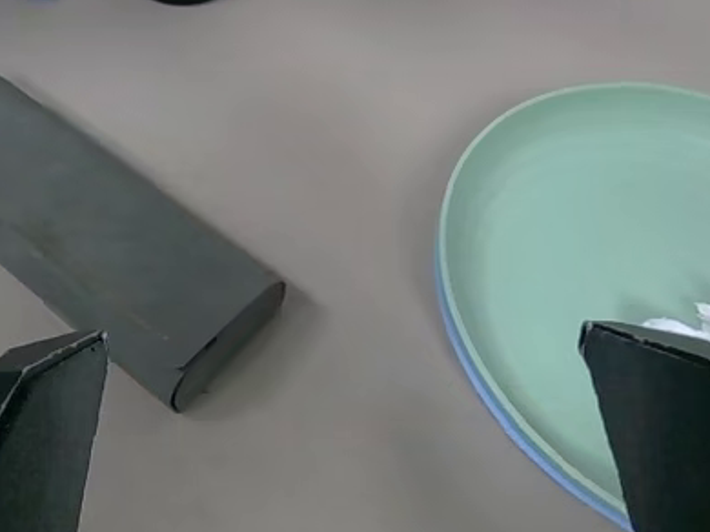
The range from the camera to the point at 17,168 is 8.7 centimeters.
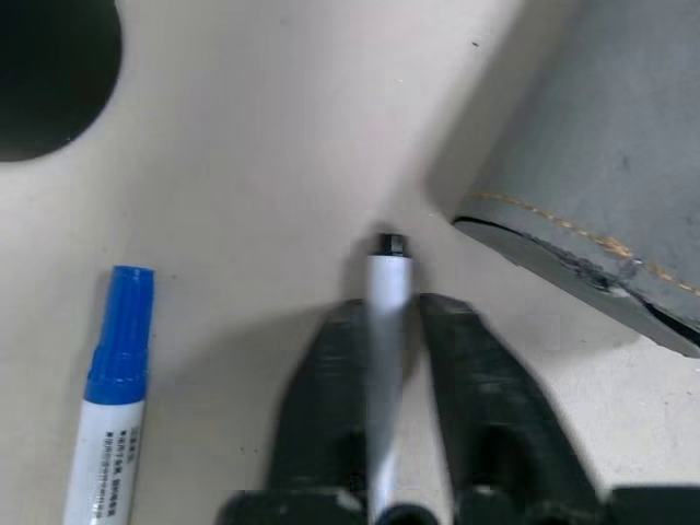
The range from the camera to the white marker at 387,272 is 9.8 centimeters.
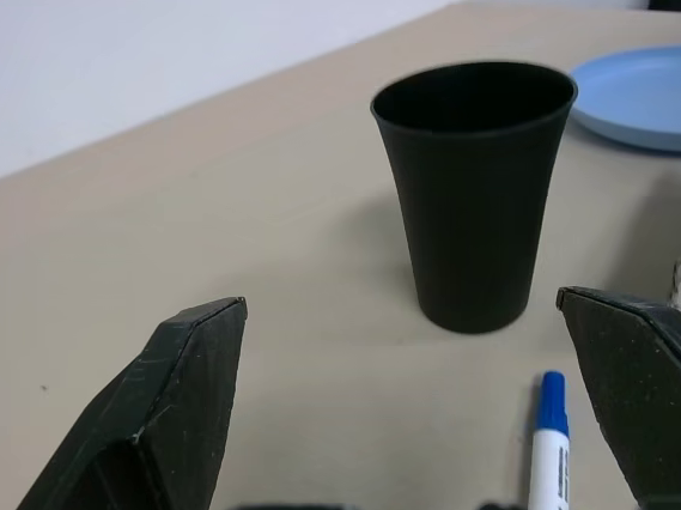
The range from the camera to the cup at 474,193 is 17.4 centimeters.
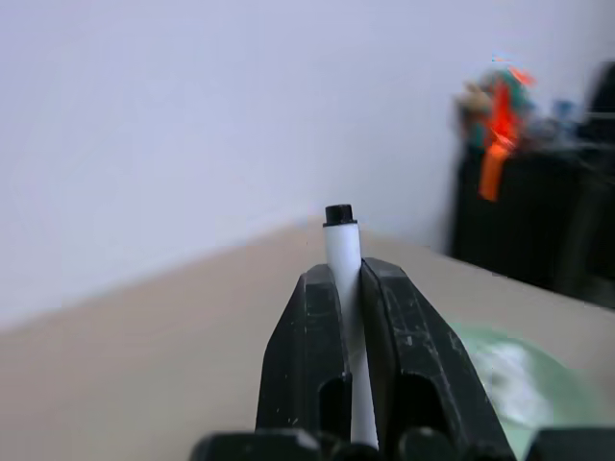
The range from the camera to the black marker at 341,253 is 9.6 centimeters.
